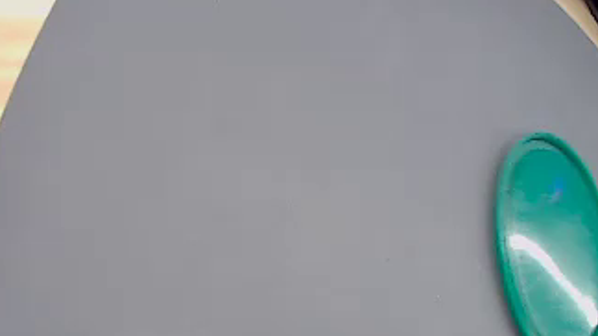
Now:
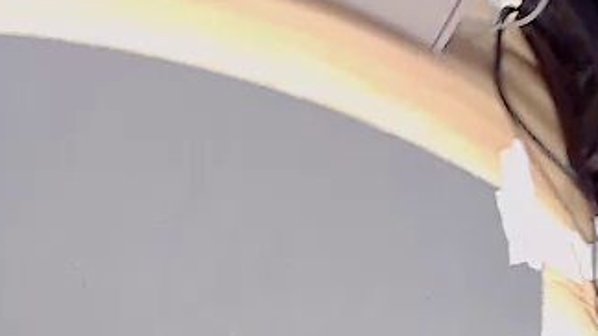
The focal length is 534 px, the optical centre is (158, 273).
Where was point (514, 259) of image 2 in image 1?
out of view
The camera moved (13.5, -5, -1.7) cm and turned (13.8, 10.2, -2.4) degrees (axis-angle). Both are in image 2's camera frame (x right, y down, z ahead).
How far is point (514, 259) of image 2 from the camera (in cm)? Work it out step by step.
Same point in image 1: out of view, so can't triangulate
Estimated depth: about 20.2 cm
